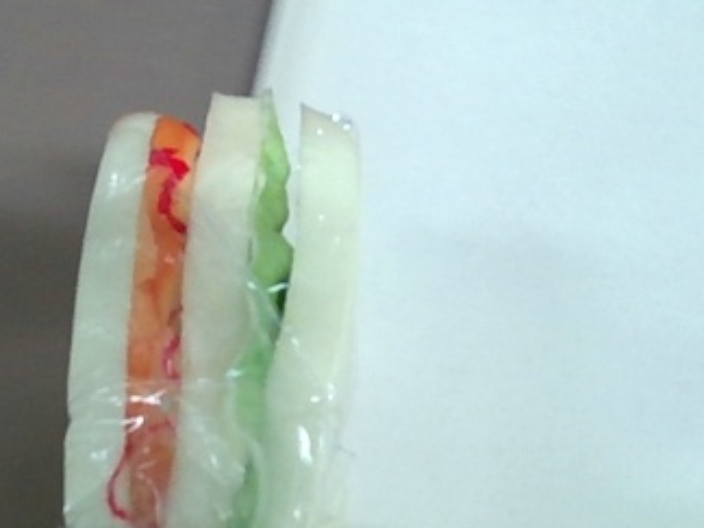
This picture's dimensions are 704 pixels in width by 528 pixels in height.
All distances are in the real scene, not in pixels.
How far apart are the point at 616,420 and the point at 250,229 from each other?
236mm

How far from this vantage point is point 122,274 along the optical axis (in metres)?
0.13

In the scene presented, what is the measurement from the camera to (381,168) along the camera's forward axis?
1.002 feet

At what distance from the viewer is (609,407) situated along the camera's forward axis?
323mm

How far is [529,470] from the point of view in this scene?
0.32 meters

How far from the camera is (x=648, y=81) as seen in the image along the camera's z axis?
313mm

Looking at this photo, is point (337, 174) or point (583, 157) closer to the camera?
point (337, 174)

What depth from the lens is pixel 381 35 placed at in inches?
11.85

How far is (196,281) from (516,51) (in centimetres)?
21.4

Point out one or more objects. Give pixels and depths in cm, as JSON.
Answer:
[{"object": "sandwich", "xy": [207, 407], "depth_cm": 11.9}, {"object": "bare tray", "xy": [672, 257], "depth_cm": 32.0}]

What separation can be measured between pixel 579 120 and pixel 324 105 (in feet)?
0.31

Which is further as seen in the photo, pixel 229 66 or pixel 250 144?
pixel 229 66

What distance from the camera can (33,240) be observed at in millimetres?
298

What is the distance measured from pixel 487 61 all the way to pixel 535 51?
0.02 metres

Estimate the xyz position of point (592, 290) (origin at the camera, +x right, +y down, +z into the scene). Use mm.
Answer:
(90, 10, 318)

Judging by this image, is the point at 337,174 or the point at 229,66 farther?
the point at 229,66

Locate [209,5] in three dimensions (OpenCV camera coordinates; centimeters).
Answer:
(-5.1, -9.2, 29.6)

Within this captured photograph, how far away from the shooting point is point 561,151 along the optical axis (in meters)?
0.31
